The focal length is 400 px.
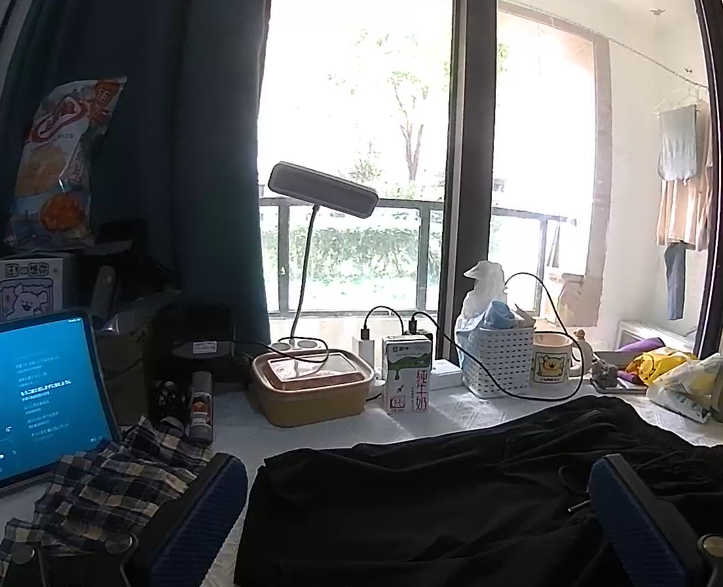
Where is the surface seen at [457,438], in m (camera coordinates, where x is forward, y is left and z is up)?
(0.436, -0.110, -0.169)

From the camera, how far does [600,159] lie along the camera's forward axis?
2058mm

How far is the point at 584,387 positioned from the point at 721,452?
311mm

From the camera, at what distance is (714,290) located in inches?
32.03

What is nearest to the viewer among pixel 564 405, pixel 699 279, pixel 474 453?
pixel 474 453

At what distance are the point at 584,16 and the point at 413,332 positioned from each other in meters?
2.44

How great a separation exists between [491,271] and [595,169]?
197.7 cm

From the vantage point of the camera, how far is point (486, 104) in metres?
0.66

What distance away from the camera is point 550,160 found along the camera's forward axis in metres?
2.15

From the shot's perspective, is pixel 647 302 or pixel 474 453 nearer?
pixel 474 453

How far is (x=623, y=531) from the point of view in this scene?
0.07m

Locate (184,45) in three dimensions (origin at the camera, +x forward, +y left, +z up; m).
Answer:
(0.478, 0.278, 0.378)

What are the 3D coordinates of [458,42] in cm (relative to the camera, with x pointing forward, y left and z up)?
(66.2, -16.8, 50.3)

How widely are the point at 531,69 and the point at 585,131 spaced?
1.686 feet

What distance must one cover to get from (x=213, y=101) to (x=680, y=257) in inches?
84.52

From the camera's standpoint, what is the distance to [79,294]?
1.522ft

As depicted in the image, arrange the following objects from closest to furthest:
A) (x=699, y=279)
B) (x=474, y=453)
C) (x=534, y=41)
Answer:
(x=474, y=453)
(x=699, y=279)
(x=534, y=41)

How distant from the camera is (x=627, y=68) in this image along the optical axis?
1800 mm

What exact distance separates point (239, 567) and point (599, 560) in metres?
0.28

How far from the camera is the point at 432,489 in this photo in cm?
36.1

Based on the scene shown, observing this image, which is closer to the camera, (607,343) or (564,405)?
(564,405)

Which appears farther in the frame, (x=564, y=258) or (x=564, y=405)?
(x=564, y=258)

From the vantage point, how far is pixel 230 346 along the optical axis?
0.51 m
